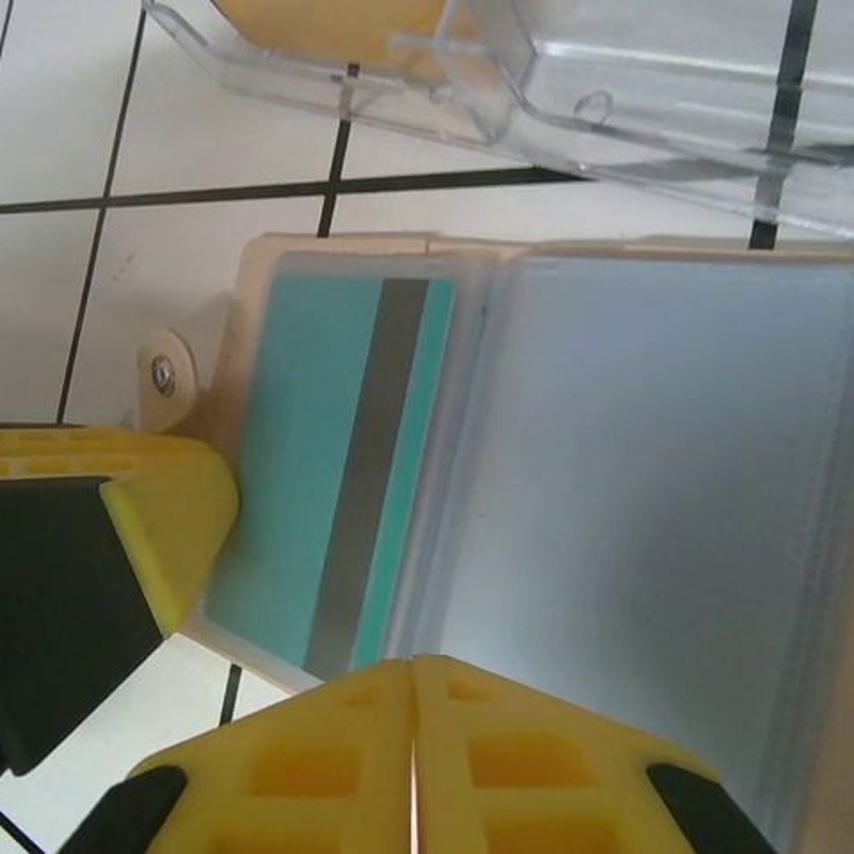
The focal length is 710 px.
range to the card holder seen at (668, 516) from gripper tips:
5.5 cm
left/right shift for the teal credit card seen at (303, 483):
left by 2.5 cm
gripper advance to level with the teal credit card seen at (303, 483):
7.4 cm
